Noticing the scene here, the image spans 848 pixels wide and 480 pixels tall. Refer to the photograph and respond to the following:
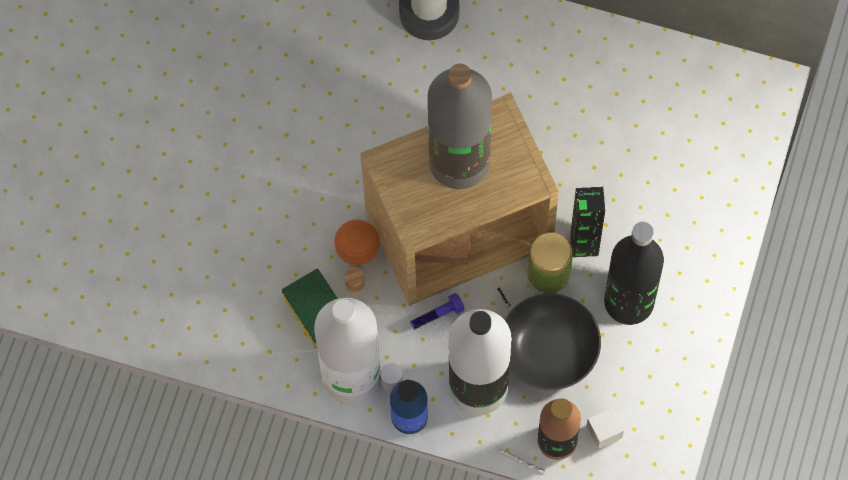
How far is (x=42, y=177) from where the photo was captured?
402.5 cm

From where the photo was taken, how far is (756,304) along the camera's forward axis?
459.4 cm

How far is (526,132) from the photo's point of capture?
3789mm

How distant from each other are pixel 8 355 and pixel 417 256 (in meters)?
0.975

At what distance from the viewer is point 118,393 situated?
4550 mm

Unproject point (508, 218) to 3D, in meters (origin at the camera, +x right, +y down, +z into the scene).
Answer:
(0.128, -0.033, 3.980)

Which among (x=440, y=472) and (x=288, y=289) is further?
(x=440, y=472)

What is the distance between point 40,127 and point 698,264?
1033 millimetres

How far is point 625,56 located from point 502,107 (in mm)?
357

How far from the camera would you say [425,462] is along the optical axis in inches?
177.25

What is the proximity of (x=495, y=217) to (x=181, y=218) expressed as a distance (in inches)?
21.03

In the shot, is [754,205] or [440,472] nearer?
[754,205]

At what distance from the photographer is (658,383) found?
390.1 centimetres

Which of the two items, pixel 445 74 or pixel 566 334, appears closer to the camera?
pixel 445 74

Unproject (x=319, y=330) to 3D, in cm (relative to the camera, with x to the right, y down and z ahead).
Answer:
(-14.6, 12.7, 367.7)

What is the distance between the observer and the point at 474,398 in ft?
12.491

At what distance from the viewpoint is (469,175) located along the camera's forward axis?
3.716 meters

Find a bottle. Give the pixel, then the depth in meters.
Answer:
[459,127], 3.544 meters
